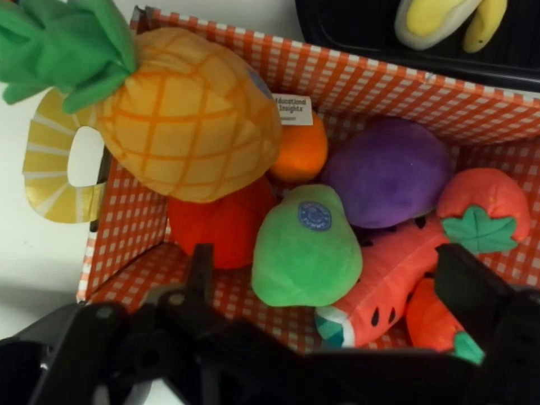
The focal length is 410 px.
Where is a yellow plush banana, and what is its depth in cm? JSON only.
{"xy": [478, 43], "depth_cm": 29.4}
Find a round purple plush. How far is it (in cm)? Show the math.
Position in the image: (388, 170)
Opposite edges: (362, 131), (418, 215)
Size in the image = sqrt((418 - 362)^2 + (215 - 131)^2) = 101 px
True size ≈ 6.6 cm
Depth = focal length * true size / size in the image = 410 * 6.6 / 101 = 26.8 cm
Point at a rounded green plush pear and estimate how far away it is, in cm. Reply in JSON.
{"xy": [307, 253], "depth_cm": 22.0}
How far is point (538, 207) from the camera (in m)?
0.246
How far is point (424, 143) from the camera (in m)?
0.265
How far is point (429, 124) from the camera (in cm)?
28.2
